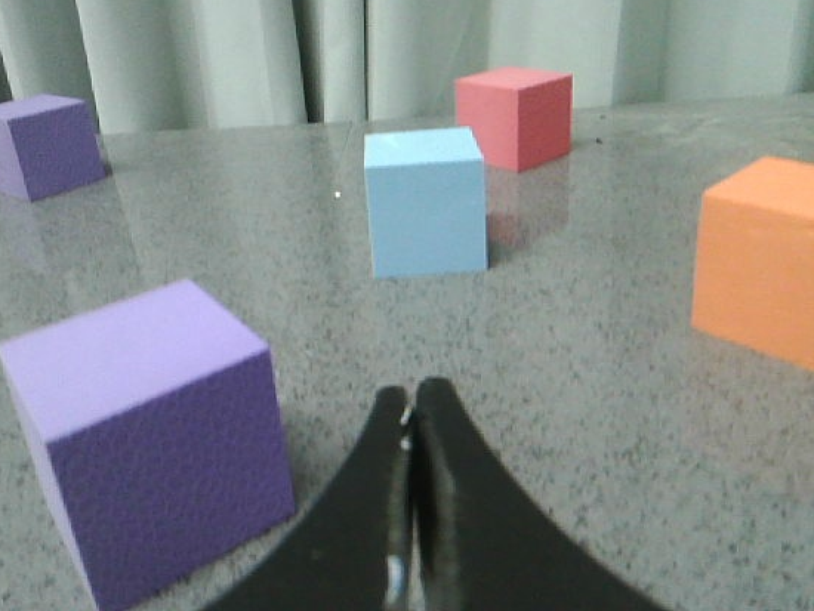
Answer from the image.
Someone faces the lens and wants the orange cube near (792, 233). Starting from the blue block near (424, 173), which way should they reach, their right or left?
left
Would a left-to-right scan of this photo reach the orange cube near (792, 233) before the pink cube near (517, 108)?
no
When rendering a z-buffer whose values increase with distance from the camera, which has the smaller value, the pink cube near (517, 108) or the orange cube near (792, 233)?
the orange cube
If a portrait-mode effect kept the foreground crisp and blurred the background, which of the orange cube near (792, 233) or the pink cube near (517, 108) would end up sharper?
the orange cube
